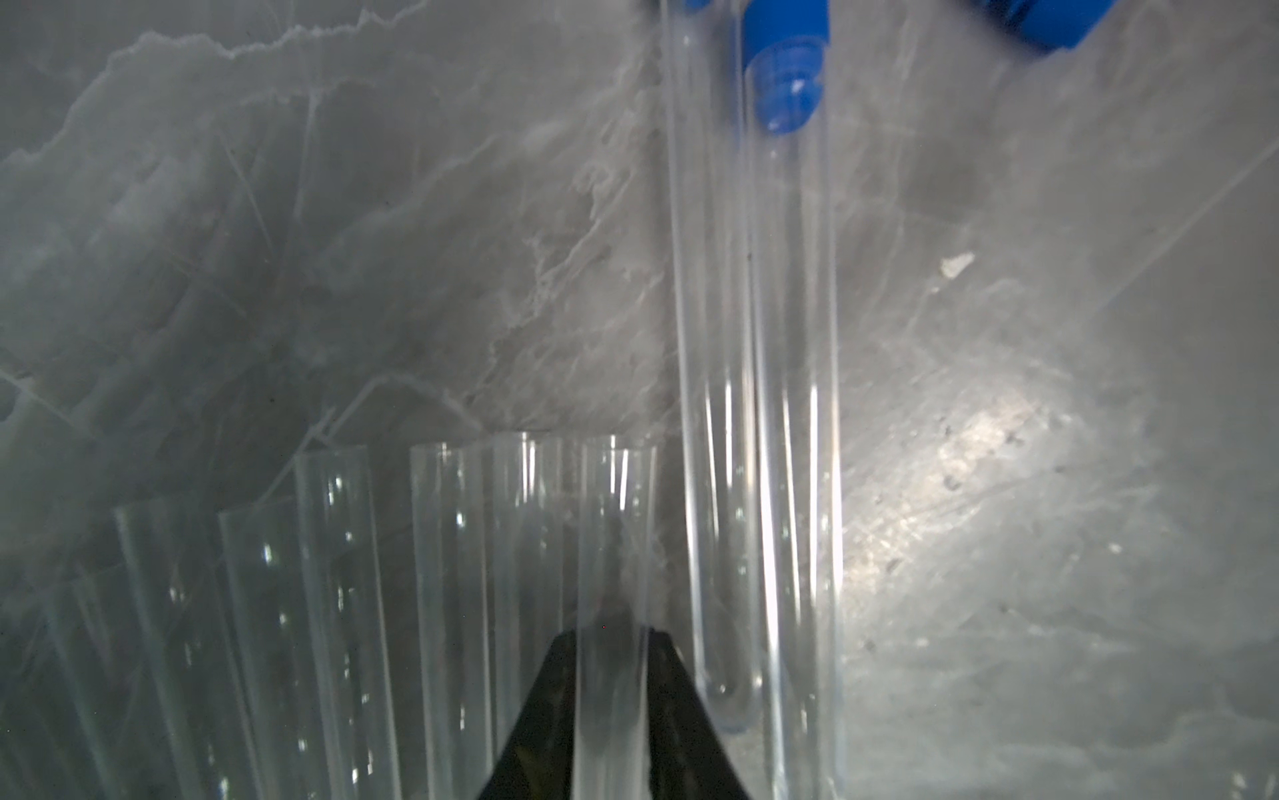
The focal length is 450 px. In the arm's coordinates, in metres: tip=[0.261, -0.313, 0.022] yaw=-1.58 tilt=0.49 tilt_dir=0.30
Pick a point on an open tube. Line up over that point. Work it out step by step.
Open tube: at (613, 526)
Spot straight below the gripper: (631, 632)
Offset right in the image ≈ -0.003 m
Offset up in the image ≈ 0.023 m
Image right, in the arm's axes = (cos(yaw), sin(yaw)) = (cos(-1.58), sin(-1.58)) = (-0.009, -1.000)
Image up, in the arm's axes = (-sin(yaw), cos(yaw)) = (1.000, -0.009)
Move = offset right × image right + offset up × image up = -0.003 × (-0.009, -1.000) + 0.023 × (1.000, -0.009) = (0.023, 0.003) m
Target = tip + move = (0.261, -0.313) + (0.023, 0.003) = (0.284, -0.310) m
Length of the move = √(0.023² + 0.003²) = 0.023 m
Lined up before moving (within 0.02 m)? 0.023 ≥ 0.02, so no
